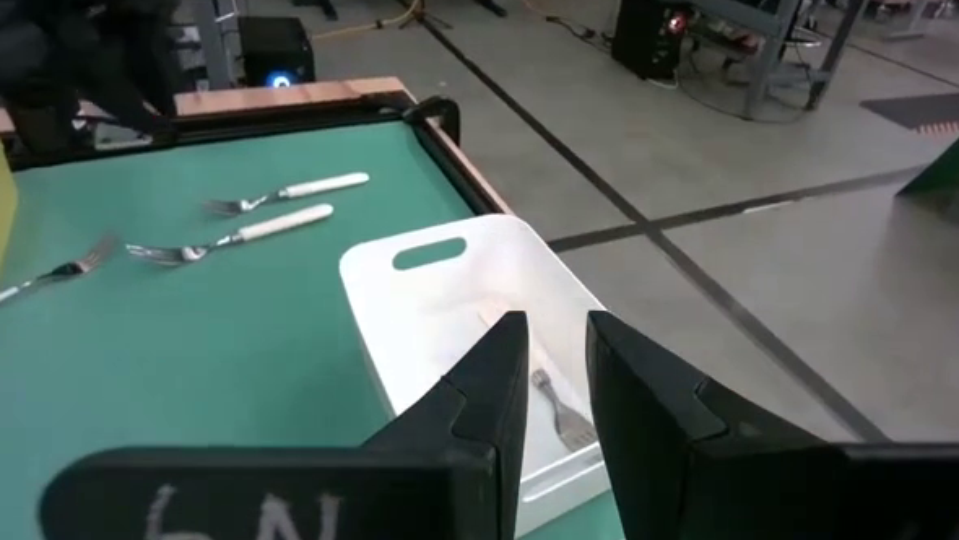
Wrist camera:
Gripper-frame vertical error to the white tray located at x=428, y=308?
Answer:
Down 0.131 m.
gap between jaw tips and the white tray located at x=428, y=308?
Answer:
0.311 m.
